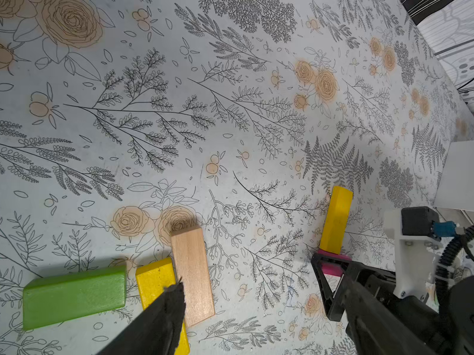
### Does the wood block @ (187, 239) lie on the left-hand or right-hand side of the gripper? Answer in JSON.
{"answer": "left"}

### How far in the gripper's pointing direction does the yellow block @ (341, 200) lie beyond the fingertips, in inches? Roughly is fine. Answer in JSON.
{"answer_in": 7}

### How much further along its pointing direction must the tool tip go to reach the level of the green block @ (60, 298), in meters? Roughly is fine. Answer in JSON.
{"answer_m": 0.04}

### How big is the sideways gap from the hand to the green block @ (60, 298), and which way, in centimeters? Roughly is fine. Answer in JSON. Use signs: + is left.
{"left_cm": 15}

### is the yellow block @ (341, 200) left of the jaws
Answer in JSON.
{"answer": false}

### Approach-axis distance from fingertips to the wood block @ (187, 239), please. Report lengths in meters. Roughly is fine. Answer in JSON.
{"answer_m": 0.09}

